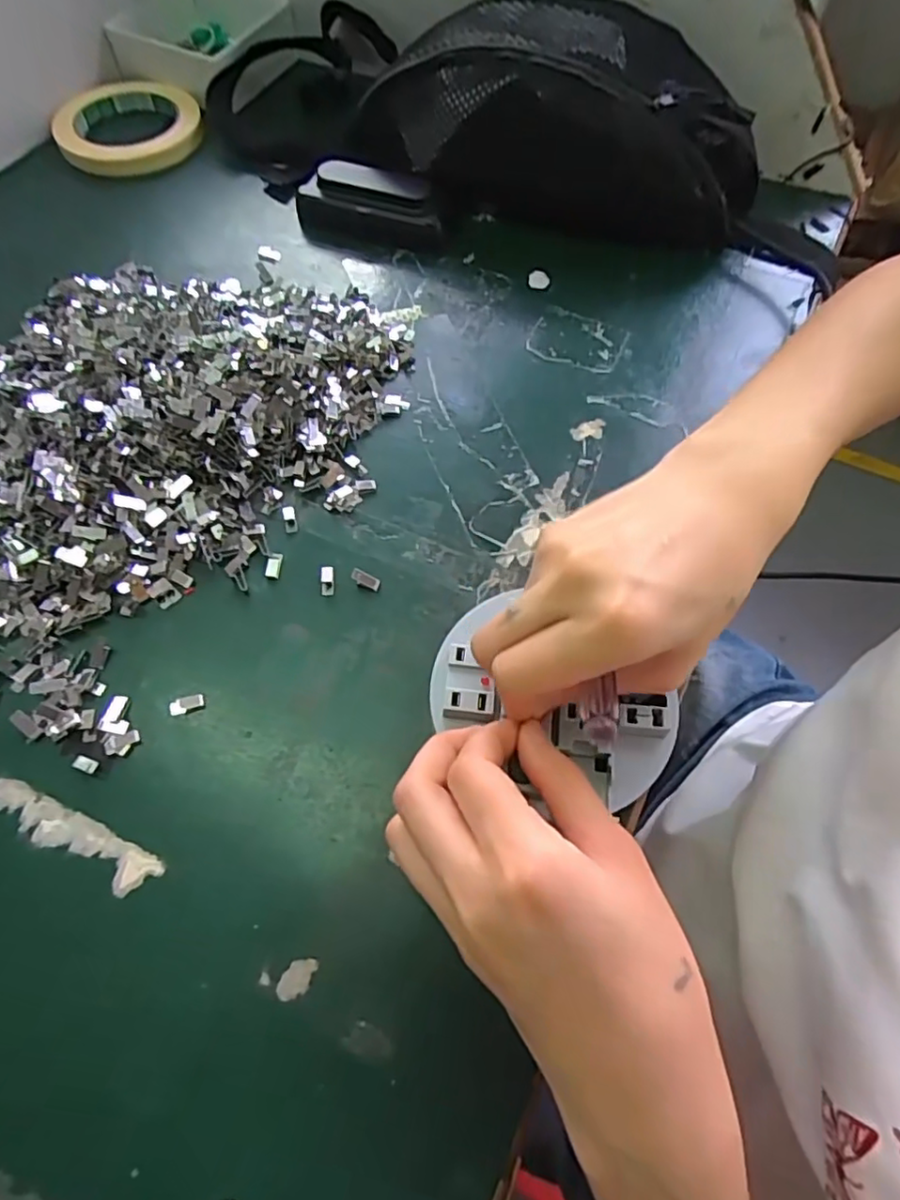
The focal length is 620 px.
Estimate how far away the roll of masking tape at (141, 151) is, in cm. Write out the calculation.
Endpoints: (52, 138), (201, 120)
Actual size: about 11.7 cm
Apparent size = sqrt((201 - 52)^2 + (138 - 120)^2) = 150 px
Distance = focal length * actual size / apparent size = 620 * 11.7 / 150 = 48.4 cm
